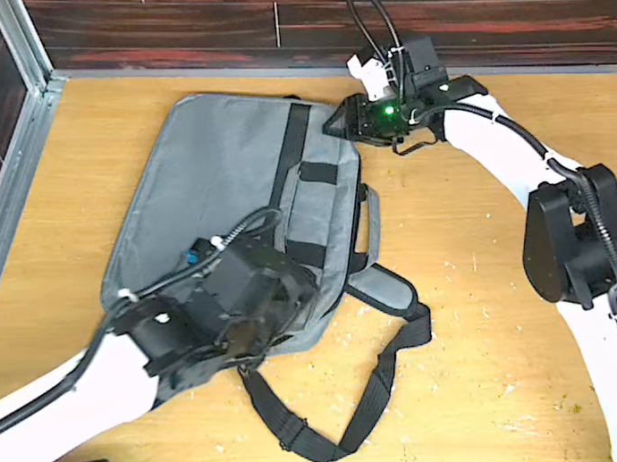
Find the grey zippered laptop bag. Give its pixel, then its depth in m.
(186, 163), 1.032 m
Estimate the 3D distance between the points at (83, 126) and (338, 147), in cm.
45.5
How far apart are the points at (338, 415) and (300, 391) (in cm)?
6.0
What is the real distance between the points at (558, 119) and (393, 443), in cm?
62.3
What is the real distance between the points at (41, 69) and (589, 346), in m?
1.035
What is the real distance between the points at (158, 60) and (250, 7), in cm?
22.4
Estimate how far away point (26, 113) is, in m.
1.232
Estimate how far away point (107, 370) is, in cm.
51.9
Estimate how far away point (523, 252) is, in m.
0.696
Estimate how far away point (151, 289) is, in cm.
62.0
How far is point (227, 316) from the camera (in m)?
0.598
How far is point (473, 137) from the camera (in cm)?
75.1
